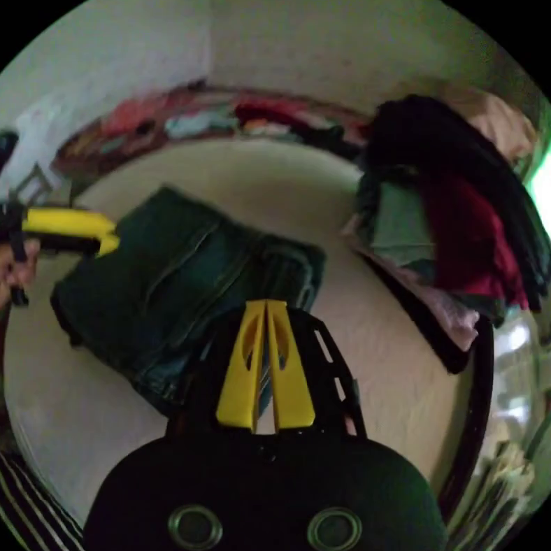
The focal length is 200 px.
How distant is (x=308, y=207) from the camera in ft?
1.368

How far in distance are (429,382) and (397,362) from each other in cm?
8.2

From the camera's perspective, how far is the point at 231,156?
1.691ft

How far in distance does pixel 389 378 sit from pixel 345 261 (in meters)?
0.213

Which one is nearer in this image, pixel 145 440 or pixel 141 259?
pixel 145 440

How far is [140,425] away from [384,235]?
1.392 feet

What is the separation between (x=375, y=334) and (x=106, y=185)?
0.792 meters

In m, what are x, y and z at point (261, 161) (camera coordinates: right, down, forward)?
(-0.036, -0.324, 0.511)

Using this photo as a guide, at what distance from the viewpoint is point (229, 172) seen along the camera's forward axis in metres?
0.467

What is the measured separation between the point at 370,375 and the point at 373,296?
0.134 meters

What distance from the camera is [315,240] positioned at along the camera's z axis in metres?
0.369

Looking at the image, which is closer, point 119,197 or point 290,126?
point 119,197

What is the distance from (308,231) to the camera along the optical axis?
37.8 cm

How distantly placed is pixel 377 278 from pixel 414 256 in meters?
0.108

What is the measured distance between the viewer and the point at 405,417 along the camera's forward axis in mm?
216

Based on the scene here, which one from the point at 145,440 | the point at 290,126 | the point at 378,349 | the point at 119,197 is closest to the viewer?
the point at 145,440

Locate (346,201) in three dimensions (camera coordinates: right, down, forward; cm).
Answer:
(17.0, -18.0, 44.5)

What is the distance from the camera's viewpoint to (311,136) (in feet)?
2.190

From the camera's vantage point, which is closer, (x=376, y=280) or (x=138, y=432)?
(x=138, y=432)

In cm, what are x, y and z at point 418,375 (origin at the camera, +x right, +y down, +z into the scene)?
(24.4, 15.7, 25.0)

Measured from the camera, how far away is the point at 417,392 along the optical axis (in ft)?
0.773

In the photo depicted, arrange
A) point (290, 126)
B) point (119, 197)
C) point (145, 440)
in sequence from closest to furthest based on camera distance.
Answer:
point (145, 440) < point (119, 197) < point (290, 126)

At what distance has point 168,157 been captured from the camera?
1.686 feet
